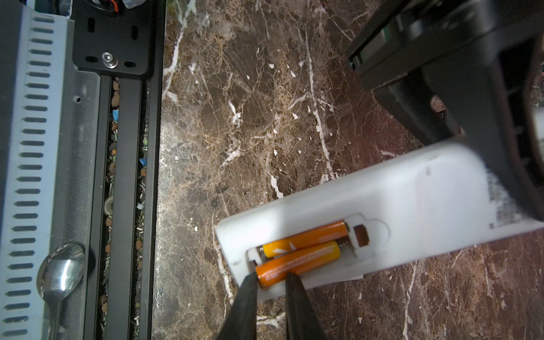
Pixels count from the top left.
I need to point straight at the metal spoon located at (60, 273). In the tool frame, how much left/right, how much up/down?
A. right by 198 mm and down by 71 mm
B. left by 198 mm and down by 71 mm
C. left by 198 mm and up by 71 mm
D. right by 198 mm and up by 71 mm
B
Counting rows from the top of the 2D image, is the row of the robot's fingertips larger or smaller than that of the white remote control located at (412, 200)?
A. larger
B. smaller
A
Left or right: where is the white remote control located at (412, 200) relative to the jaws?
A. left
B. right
B
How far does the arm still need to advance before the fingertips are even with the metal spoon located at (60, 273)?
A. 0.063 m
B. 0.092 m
A
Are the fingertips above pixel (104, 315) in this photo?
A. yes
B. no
A
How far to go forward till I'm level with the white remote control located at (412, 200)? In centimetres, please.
0.8 cm.
